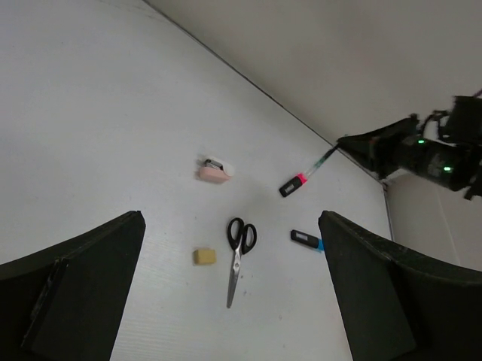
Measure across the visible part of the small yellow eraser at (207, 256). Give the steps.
True size: about 3.6 cm
Opposite edges: (193, 256), (215, 256)
Size in the image = 215 - 193 = 22 px
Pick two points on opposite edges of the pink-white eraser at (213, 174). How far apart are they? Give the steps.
True size: about 5.7 cm
Opposite edges: (199, 171), (229, 178)
Size in the image = sqrt((229 - 199)^2 + (178 - 171)^2) = 31 px
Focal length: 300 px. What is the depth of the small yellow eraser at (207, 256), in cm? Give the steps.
Depth = focal length * true size / size in the image = 300 * 3.6 / 22 = 49.1 cm
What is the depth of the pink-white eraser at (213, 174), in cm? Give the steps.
Depth = focal length * true size / size in the image = 300 * 5.7 / 31 = 55.2 cm
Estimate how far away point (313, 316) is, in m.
0.585
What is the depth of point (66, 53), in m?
0.459
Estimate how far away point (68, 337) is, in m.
0.086
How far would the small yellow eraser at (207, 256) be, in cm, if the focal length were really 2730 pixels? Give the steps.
Depth = focal length * true size / size in the image = 2730 * 3.6 / 22 = 446.7 cm
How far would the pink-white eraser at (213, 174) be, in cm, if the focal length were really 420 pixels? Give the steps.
Depth = focal length * true size / size in the image = 420 * 5.7 / 31 = 77.2 cm
